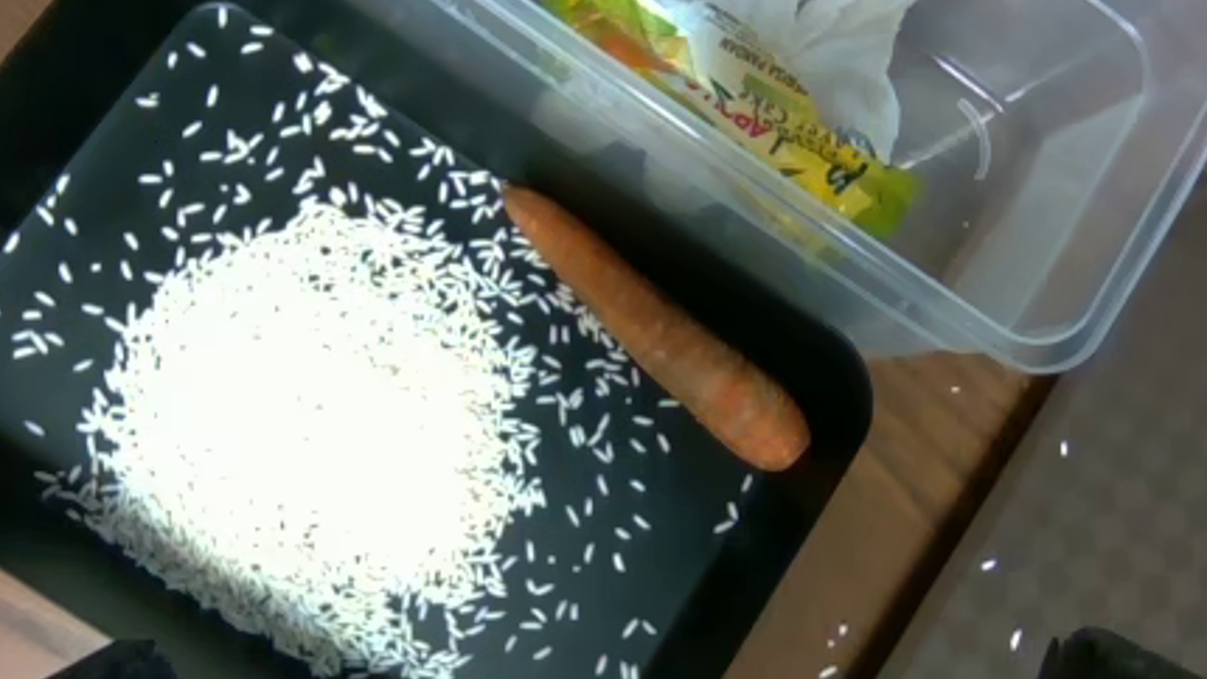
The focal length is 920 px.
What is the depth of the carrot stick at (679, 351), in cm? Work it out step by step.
Physical size ≈ 12.6 cm
Edges: (506, 200), (798, 455)
Apparent size = sqrt((798 - 506)^2 + (455 - 200)^2) = 388 px
Depth = focal length * physical size / apparent size = 920 * 12.6 / 388 = 29.9 cm
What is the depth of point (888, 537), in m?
0.321
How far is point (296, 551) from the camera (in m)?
0.291
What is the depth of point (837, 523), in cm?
31.9
